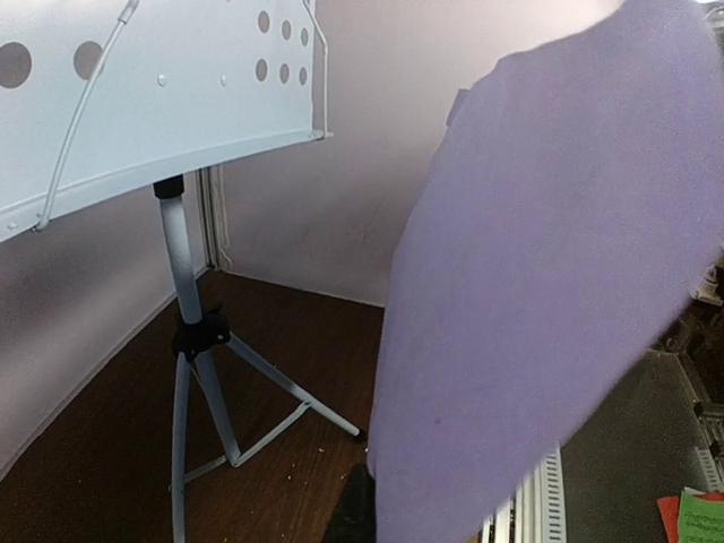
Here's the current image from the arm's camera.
How far apart, point to point, are the point at 101,80 and the point at 238,304 (mm)? ~714 millimetres
Let me know the depth of the point at 287,347. Measure in mm. ~716 millimetres
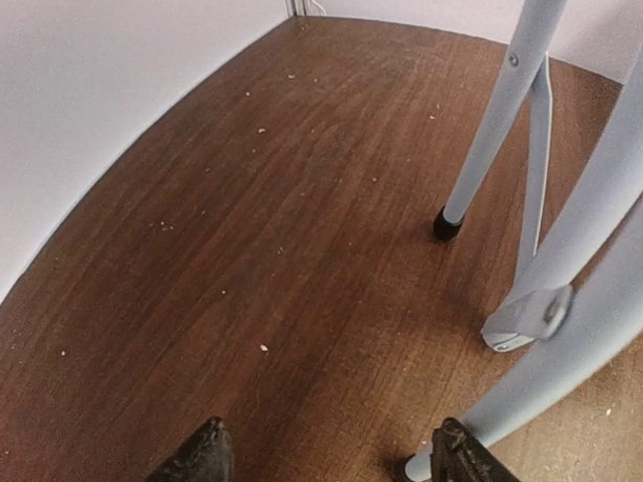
How far apart, point to point, are the point at 374,377 and the point at 212,77 (mm)? ~439 millimetres
Let me know the depth of the point at 111,58. Measure in mm. ~335 millimetres
